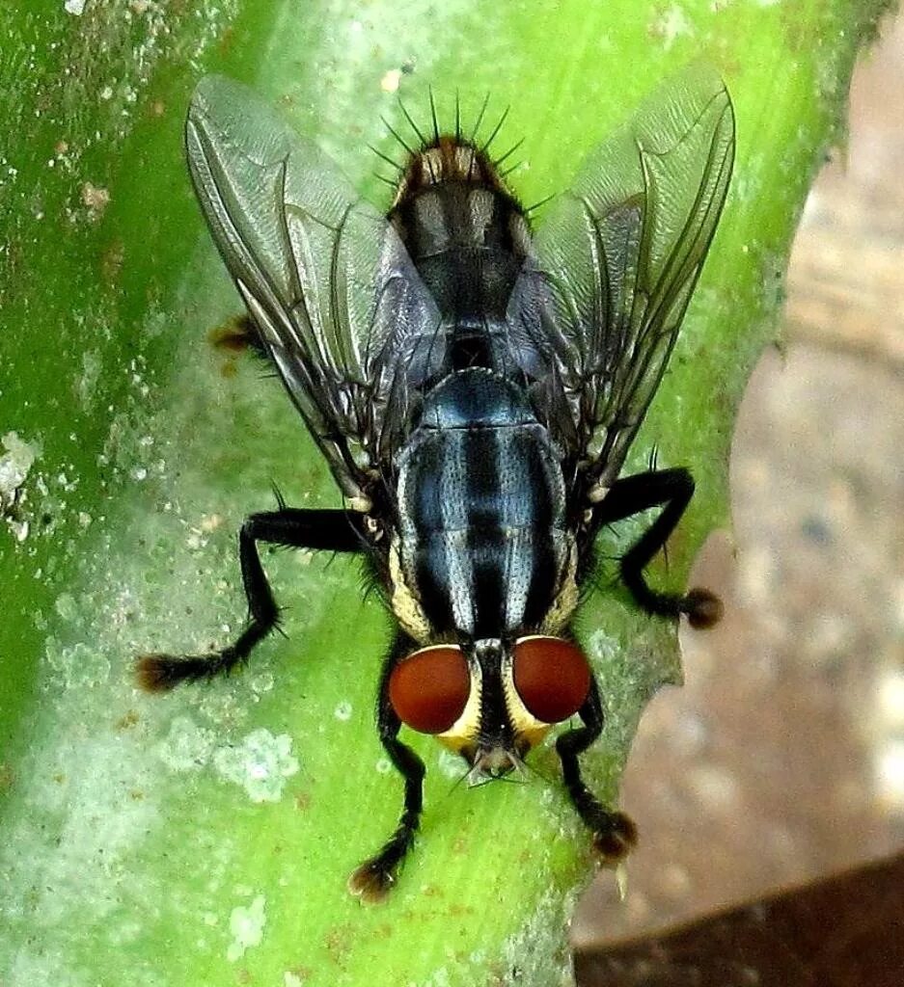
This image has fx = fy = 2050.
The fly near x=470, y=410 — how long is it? 14 mm
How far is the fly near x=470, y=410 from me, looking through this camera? 38 mm
